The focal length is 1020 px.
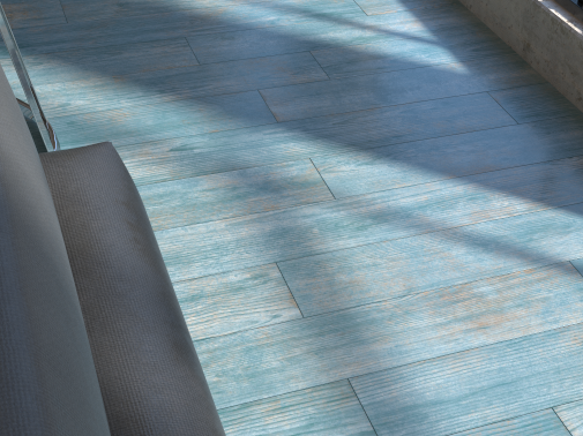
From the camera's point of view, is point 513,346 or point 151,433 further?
point 513,346

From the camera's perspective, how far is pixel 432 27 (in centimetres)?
274

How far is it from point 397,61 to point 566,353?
1074mm

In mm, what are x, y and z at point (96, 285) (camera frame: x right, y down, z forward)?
(-232, 80, 1243)

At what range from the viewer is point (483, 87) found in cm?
247

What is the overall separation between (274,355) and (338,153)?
2.09 feet

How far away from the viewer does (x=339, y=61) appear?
8.40 ft

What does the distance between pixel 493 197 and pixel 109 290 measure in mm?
1061

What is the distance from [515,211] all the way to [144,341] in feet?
3.53

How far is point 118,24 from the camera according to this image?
2.70m

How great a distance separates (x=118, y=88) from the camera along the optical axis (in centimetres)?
242

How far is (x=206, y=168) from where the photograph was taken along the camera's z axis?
2150 millimetres

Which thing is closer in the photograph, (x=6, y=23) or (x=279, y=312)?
(x=279, y=312)

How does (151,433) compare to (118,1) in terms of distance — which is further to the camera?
(118,1)

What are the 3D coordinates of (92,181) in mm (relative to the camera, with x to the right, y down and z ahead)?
(-272, -51, 1425)

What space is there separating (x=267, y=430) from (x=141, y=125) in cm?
94

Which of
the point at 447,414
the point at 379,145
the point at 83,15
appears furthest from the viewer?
the point at 83,15

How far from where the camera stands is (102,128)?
227 cm

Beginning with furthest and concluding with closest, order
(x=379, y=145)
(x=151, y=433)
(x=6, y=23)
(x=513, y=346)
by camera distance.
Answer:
1. (x=379, y=145)
2. (x=6, y=23)
3. (x=513, y=346)
4. (x=151, y=433)

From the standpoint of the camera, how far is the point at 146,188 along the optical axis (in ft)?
6.85

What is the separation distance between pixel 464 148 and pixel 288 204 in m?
0.45

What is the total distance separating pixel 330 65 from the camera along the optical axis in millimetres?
2542

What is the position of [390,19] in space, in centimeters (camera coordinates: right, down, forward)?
(27, -55, 277)
